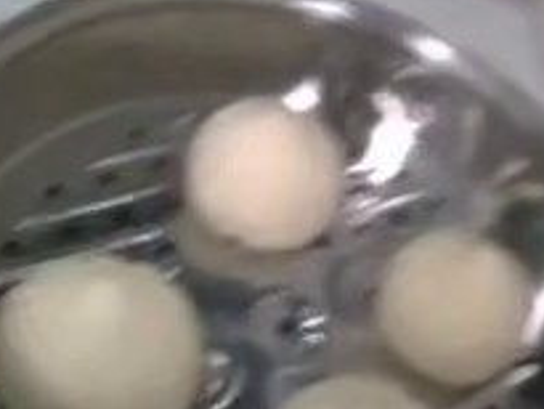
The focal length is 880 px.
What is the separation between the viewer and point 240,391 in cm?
36.9

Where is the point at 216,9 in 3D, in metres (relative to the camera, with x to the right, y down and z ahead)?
(-0.024, -0.091, 0.437)

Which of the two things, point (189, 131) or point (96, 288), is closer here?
point (96, 288)

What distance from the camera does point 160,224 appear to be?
0.42 m

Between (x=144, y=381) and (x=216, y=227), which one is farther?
(x=216, y=227)

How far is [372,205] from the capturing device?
1.478ft

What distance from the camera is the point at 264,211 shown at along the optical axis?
16.12 inches

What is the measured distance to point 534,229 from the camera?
41.5cm

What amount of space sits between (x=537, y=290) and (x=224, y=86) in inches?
7.56

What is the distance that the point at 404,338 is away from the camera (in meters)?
0.39

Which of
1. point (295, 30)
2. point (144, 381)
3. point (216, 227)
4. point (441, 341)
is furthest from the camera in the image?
point (295, 30)

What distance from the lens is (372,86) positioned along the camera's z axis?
18.42 inches

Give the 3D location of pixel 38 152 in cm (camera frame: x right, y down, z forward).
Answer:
(-9.9, -2.2, 42.4)

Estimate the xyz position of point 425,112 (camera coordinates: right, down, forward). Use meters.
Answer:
(0.081, -0.048, 0.462)

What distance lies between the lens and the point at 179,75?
0.46 m

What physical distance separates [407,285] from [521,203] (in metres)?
0.08

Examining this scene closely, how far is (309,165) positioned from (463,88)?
94 millimetres

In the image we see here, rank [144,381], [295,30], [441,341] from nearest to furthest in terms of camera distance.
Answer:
[144,381], [441,341], [295,30]

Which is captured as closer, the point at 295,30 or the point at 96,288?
the point at 96,288

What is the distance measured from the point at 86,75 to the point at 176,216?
0.238 feet

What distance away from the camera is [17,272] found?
38.9 cm

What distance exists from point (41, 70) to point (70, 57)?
1.6 centimetres

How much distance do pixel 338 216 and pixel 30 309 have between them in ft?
0.51
